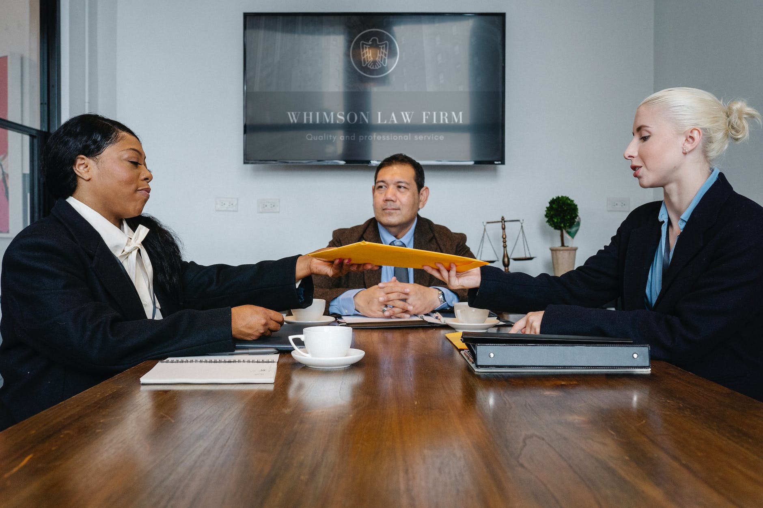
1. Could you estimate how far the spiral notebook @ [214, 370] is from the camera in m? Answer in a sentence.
The spiral notebook @ [214, 370] sits 1.33 m from the camera.
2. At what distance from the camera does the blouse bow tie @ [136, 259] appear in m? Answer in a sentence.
The blouse bow tie @ [136, 259] is at a depth of 1.79 m.
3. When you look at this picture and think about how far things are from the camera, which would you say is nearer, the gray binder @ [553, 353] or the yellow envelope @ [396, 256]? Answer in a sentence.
Of the two, the gray binder @ [553, 353] and the yellow envelope @ [396, 256], the one nearest the camera is the gray binder.
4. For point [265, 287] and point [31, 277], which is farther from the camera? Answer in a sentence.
Of the pair point [265, 287] and point [31, 277], the one farther out is point [265, 287].
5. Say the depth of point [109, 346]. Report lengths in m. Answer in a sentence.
The camera's distance to point [109, 346] comes out to 1.42 m.
